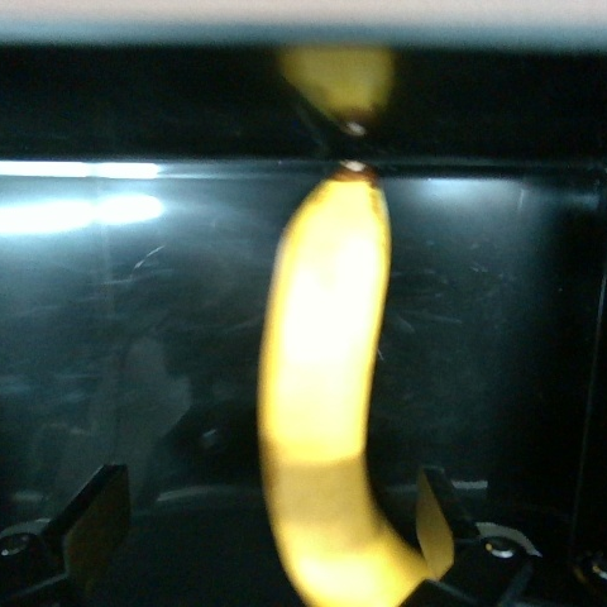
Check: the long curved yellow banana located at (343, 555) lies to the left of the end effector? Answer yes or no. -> No
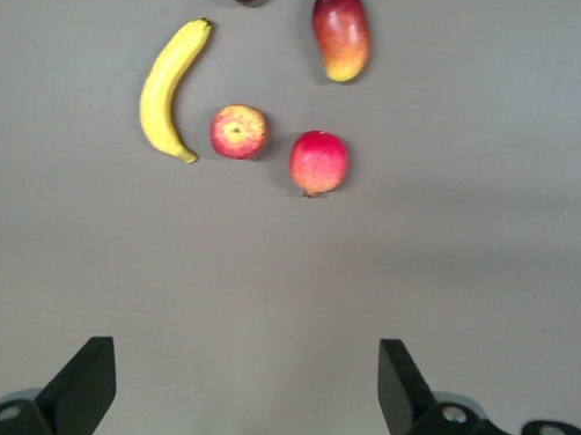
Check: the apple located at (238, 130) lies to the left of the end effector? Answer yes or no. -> Yes
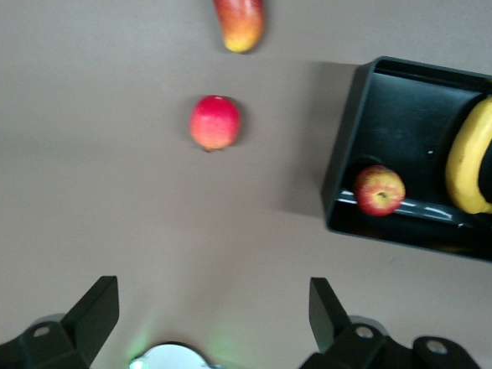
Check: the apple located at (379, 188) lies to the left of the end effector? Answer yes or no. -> No
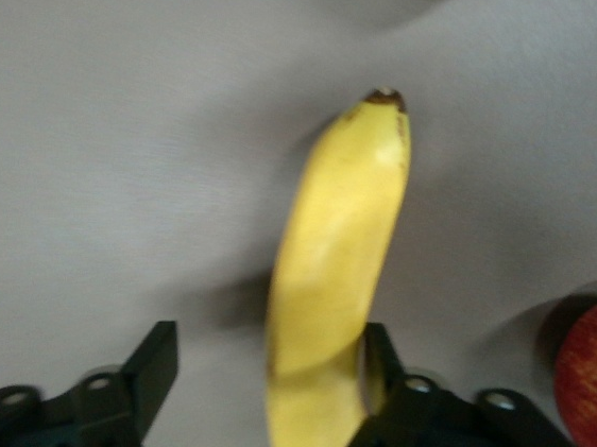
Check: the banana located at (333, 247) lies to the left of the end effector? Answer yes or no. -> No
